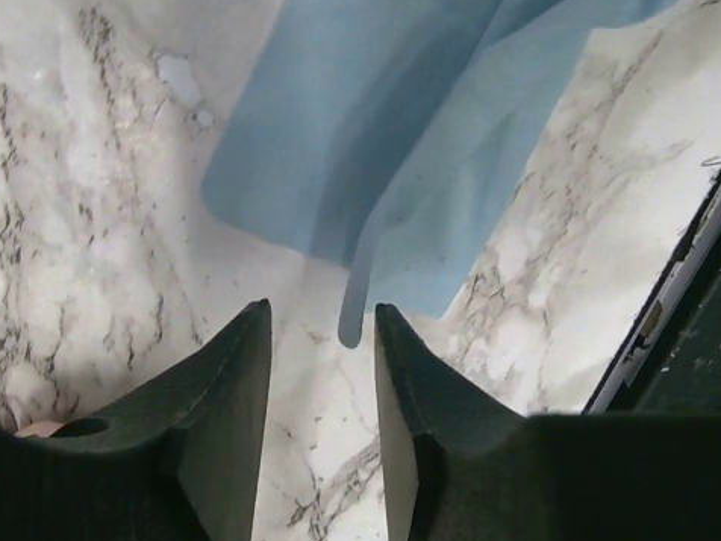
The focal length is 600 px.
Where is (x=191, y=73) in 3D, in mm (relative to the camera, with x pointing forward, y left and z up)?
(130, 38, 44)

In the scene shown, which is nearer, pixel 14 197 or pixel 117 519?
pixel 117 519

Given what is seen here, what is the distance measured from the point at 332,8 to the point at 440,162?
48mm

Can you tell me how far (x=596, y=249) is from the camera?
0.183 metres

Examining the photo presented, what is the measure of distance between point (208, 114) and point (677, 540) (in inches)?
5.03

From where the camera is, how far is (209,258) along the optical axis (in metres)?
0.160

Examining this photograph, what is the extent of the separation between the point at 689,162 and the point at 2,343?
7.92 inches

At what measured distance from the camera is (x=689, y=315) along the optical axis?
0.698 feet

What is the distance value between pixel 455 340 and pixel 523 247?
39mm

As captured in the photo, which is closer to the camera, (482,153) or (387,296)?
(482,153)

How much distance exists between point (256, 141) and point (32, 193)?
0.055 meters

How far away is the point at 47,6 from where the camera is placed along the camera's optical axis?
117mm

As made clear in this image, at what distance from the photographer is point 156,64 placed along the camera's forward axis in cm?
12.8

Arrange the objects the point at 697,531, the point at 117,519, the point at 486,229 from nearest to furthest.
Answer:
the point at 697,531 → the point at 117,519 → the point at 486,229

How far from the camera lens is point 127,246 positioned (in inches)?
6.01

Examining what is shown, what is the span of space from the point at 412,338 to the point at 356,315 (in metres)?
0.064

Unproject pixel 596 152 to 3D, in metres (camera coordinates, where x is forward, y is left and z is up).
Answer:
(0.162, -0.065, 0.032)

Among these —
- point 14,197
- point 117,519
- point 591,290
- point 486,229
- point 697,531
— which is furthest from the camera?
point 591,290

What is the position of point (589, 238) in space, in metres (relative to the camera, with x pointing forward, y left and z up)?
(0.180, -0.069, 0.010)

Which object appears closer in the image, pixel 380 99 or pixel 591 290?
pixel 380 99

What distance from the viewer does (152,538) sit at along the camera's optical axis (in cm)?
6.1

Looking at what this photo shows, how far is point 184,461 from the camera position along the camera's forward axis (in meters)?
0.071

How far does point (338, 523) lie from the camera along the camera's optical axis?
0.245 metres
